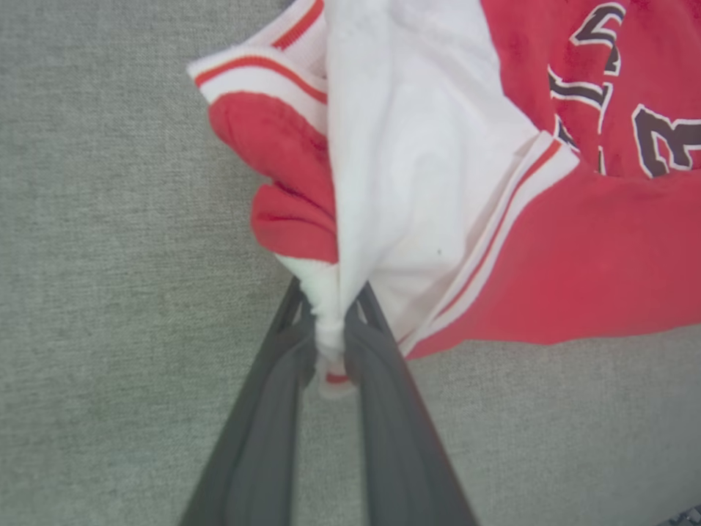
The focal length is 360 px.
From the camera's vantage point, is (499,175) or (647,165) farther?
(647,165)

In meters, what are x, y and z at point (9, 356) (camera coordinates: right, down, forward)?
(-0.117, 0.032, 0.117)

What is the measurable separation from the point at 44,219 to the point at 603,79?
25.5 centimetres

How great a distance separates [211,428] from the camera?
5.23 inches

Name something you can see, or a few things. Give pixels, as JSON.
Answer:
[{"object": "white sleeve", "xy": [419, 166]}]

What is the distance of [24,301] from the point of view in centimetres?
11.9

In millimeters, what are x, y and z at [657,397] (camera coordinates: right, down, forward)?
(166, 73, 194)

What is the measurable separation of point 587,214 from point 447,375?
0.318 feet

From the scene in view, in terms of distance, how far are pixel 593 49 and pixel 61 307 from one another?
0.249 m

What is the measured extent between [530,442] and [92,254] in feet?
0.667

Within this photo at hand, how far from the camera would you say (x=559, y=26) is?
0.167 meters

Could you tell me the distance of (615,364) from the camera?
0.602ft

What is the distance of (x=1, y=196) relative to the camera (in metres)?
0.120

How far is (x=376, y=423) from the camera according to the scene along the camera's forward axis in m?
0.063

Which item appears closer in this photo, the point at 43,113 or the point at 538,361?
the point at 43,113

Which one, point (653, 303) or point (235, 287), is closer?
point (235, 287)

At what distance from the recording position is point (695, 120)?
0.191m

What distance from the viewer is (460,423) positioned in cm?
16.1
